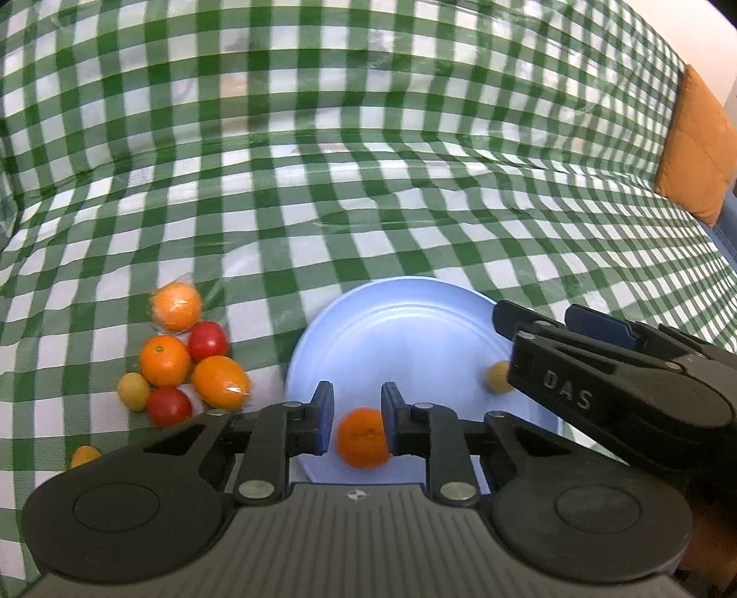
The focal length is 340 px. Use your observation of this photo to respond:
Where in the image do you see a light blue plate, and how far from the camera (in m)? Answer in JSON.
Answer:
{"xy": [415, 331], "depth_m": 0.265}

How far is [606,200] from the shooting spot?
501 millimetres

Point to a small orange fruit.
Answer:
[84,457]

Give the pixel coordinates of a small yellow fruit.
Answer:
(499, 377)

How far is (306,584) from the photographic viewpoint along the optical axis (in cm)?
3.7

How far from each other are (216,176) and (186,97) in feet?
0.383

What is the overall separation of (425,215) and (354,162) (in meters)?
0.108

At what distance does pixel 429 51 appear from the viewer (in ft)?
1.185

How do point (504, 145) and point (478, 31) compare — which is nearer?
point (478, 31)

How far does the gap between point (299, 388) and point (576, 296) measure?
0.316m

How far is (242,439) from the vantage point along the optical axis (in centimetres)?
8.8

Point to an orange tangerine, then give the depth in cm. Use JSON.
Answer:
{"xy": [363, 439], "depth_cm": 19.0}

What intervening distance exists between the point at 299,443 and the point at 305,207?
28.5 centimetres

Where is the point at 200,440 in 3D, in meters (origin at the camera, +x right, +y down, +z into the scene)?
(-0.040, 0.034, 0.075)

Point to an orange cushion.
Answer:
(698, 147)

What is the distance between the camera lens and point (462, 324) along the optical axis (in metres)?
0.274

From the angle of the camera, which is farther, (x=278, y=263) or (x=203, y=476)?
(x=278, y=263)

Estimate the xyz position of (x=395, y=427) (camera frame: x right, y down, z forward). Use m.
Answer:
(0.011, 0.036, 0.098)

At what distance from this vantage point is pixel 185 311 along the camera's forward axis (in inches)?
8.85

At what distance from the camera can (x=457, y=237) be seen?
0.342 metres

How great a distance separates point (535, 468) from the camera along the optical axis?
0.061m

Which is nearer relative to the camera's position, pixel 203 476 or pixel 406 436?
pixel 203 476
